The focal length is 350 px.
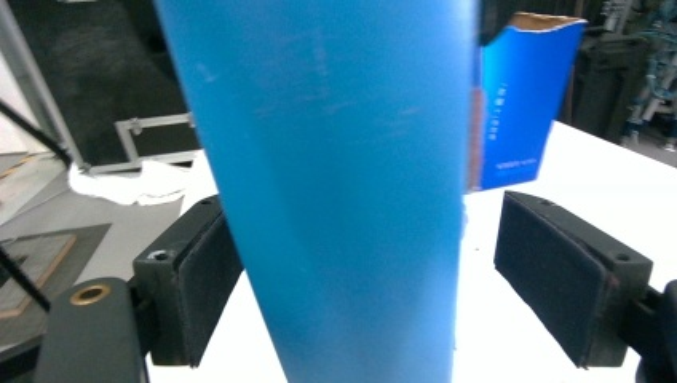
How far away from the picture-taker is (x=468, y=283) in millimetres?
259

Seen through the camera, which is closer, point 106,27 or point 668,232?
point 668,232

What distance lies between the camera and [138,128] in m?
1.775

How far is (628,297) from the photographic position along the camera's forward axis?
0.074 meters

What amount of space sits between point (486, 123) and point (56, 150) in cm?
231.0

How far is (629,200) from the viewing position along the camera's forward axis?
13.34 inches

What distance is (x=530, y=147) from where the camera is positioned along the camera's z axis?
358mm

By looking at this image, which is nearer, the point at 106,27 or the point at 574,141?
the point at 574,141

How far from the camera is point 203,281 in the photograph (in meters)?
0.087

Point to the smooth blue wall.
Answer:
(336, 184)

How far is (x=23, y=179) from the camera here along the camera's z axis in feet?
6.714

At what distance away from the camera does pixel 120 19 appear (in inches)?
60.04

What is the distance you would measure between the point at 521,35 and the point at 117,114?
1.914 meters

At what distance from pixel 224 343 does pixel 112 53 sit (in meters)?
1.802

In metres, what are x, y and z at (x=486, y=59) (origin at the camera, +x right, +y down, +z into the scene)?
(0.127, -0.112, 0.295)

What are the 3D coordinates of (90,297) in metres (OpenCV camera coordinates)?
(-0.052, 0.022, 0.072)

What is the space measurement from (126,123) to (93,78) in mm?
241

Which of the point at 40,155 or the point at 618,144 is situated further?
the point at 40,155
